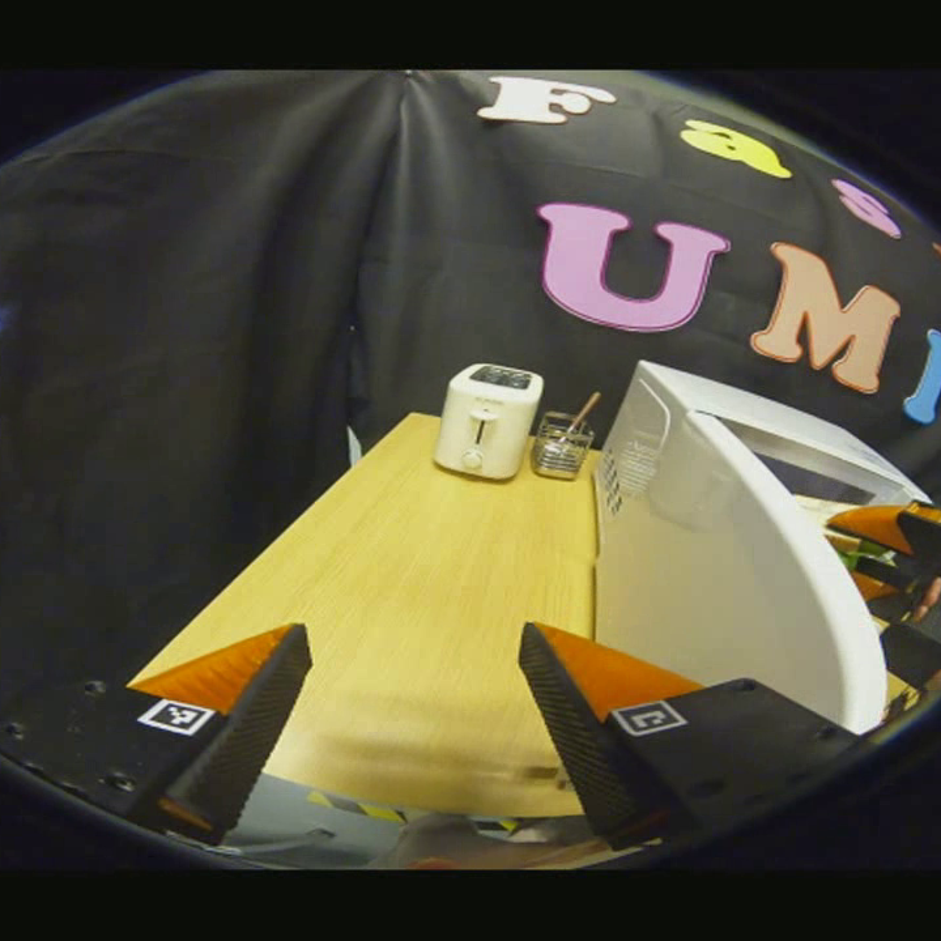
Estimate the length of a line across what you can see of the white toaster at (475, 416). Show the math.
Real size ~ 11.7 cm
Edges: (444, 409), (529, 430)
Size in pixels = sqrt((529 - 444)**2 + (430 - 409)**2) = 88 px
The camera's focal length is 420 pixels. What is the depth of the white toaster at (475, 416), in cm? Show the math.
Depth = focal length * real size / size in pixels = 420 * 11.7 / 88 = 55.8 cm
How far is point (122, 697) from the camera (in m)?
0.066
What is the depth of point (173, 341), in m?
0.392
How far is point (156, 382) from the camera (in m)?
0.392
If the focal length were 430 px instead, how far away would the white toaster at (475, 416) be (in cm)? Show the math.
Depth = focal length * real size / size in pixels = 430 * 11.7 / 88 = 57.2 cm
